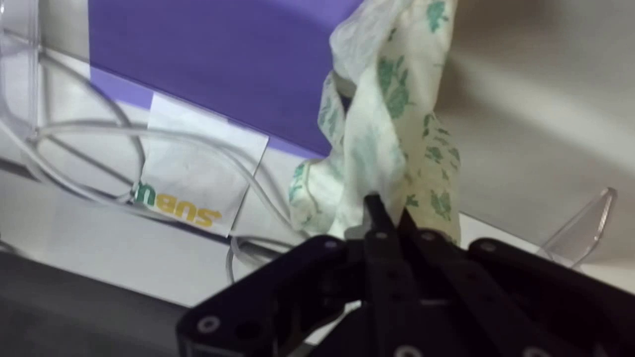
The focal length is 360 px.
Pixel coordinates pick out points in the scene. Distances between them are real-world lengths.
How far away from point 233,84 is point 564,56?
31.3cm

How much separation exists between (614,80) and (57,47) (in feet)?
1.762

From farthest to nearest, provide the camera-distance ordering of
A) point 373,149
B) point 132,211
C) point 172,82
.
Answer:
point 132,211, point 172,82, point 373,149

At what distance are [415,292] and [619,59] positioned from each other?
0.375 metres

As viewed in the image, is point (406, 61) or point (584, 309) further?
point (406, 61)

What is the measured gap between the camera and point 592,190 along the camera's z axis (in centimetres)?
40.8

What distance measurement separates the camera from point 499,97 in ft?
1.176

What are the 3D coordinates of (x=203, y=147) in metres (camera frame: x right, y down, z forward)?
(-0.125, -0.036, 0.394)

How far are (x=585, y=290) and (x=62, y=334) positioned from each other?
59.7 cm

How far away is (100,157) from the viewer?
420mm

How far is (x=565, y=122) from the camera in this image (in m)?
0.368

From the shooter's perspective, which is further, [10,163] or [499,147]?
[10,163]

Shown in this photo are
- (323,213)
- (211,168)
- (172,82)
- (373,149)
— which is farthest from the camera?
(211,168)

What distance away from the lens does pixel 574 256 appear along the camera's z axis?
0.449m

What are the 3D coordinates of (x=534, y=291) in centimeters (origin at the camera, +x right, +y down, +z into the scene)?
(6.3, 3.3, 10.7)

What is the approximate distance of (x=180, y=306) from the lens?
1.868ft

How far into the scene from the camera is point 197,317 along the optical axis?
8.7 centimetres

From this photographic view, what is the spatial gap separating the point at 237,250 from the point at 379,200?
1.185 ft

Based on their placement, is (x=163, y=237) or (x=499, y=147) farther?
(x=163, y=237)

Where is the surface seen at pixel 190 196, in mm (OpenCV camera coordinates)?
(-154, 20, 437)

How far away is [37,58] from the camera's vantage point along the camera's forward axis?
35.9cm

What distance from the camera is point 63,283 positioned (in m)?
0.533

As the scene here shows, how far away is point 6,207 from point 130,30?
0.319m
